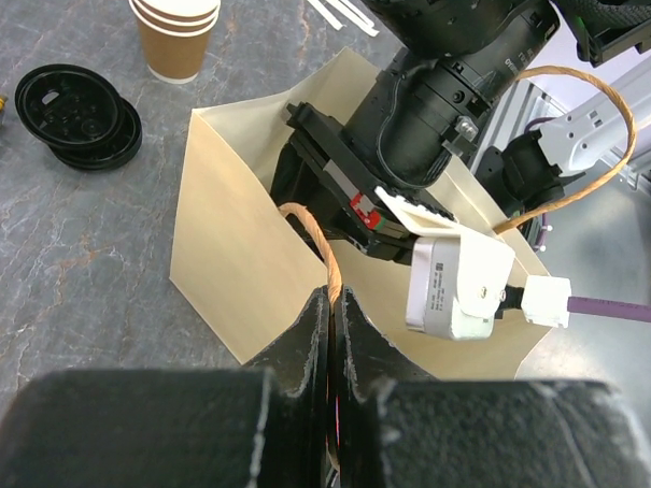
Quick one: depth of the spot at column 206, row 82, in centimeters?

53.0 centimeters

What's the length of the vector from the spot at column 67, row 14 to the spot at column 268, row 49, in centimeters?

23.9 centimeters

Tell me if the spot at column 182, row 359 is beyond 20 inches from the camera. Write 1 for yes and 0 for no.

0

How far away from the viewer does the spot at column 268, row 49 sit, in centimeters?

58.1 centimeters

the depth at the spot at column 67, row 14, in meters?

0.498 meters

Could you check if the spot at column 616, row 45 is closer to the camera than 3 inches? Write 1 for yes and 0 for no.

0

